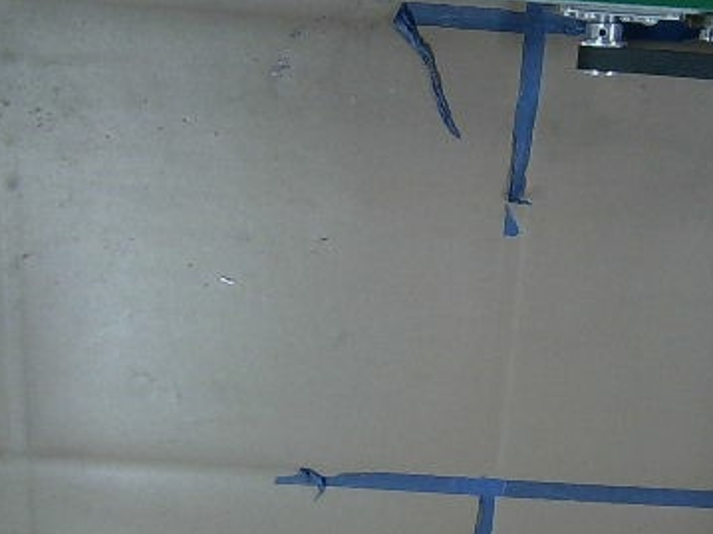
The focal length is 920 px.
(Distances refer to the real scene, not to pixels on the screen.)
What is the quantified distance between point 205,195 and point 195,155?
0.064ft

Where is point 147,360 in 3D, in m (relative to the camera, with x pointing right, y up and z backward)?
(-0.106, -0.048, -0.481)

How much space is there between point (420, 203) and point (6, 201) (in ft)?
0.657

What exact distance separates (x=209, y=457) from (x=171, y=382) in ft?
0.150

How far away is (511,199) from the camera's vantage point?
1.467ft

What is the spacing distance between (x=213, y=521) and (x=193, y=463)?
0.114 ft

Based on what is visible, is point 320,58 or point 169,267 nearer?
point 320,58

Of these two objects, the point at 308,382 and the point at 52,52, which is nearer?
the point at 52,52

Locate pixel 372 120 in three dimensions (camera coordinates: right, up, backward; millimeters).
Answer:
(8, 70, -443)

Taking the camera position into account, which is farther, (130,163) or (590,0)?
(130,163)

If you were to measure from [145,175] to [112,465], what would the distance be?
156 mm

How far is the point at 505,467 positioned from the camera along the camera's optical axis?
1.583 ft

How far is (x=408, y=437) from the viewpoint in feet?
1.582

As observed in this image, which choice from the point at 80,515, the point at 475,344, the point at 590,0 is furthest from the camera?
the point at 80,515

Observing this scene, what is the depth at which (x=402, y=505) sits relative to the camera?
1.614ft

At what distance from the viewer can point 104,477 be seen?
0.500 metres

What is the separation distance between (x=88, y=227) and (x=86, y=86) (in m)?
0.068

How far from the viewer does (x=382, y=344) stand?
0.470 metres

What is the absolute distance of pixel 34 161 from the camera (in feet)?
1.508

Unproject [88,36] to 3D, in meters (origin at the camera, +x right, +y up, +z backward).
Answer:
(-0.123, 0.107, -0.443)

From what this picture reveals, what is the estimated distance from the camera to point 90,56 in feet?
1.461

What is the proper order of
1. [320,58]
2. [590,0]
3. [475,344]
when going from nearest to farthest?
1. [590,0]
2. [320,58]
3. [475,344]

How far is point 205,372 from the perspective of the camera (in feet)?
1.577
